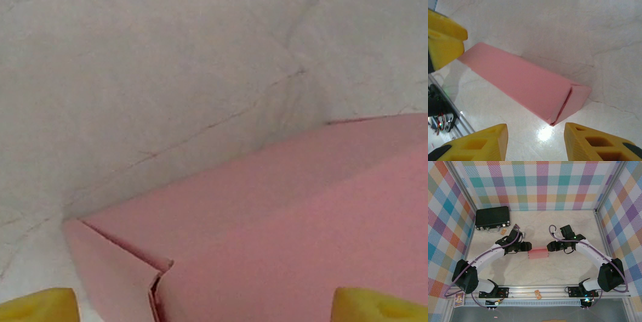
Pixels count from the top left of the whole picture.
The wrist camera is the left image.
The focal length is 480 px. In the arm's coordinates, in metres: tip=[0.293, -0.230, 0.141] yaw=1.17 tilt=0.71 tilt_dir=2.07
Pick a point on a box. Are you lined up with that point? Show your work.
Box: pixel (365, 230)
Spot straight below the gripper: (162, 292)
Error right in the image ≈ 0.053 m
Error up in the image ≈ 0.013 m
Image right, in the arm's axes = (cos(yaw), sin(yaw)) = (cos(1.17), sin(1.17)) = (0.390, 0.921)
Image up, in the arm's axes = (-sin(yaw), cos(yaw)) = (-0.921, 0.390)
Move = error right × image right + error up × image up = 0.053 × (0.390, 0.921) + 0.013 × (-0.921, 0.390) = (0.009, 0.054) m
New position = tip + move = (0.293, -0.230) + (0.009, 0.054) = (0.302, -0.176) m
Distance to move = √(0.009² + 0.054²) = 0.055 m
Lined up (within 0.02 m)? 0.055 ≥ 0.02, so no
